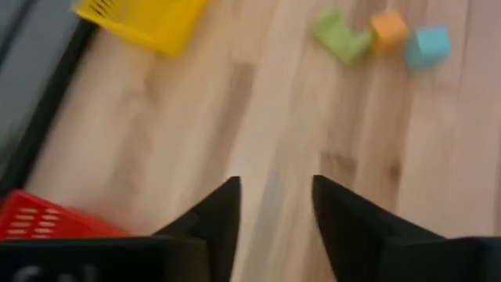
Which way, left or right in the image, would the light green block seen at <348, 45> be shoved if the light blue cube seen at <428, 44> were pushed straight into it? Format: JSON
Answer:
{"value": "left"}
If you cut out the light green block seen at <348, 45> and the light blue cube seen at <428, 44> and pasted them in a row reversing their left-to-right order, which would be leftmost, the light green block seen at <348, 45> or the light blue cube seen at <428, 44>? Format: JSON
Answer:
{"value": "the light blue cube"}
